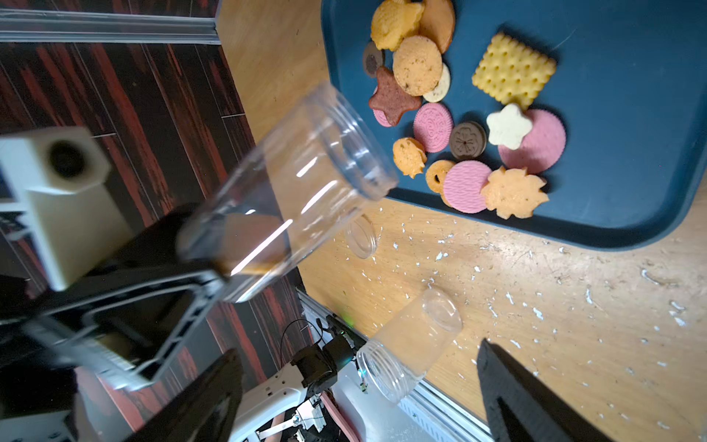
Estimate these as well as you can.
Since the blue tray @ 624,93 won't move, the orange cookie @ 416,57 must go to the right in the image to meet it.
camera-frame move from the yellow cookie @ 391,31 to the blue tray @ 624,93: 4.7 inches right, 3.5 inches down and 3.2 inches back
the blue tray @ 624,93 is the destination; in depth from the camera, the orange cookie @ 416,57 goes closer
